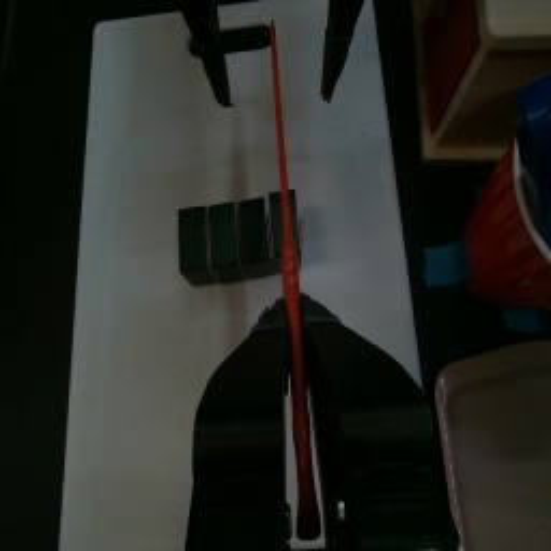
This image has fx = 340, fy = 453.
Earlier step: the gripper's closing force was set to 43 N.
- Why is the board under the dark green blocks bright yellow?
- The board isn't yellow; it's white or pale grey.
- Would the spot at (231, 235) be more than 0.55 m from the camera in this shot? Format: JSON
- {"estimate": false}
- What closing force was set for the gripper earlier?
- 43 N
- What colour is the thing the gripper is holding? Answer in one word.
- Red
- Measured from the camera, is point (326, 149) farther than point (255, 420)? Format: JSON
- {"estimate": true}
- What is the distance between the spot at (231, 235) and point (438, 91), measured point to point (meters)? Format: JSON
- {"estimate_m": 0.179}
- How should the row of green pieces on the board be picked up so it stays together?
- Grip gently and keep it level.
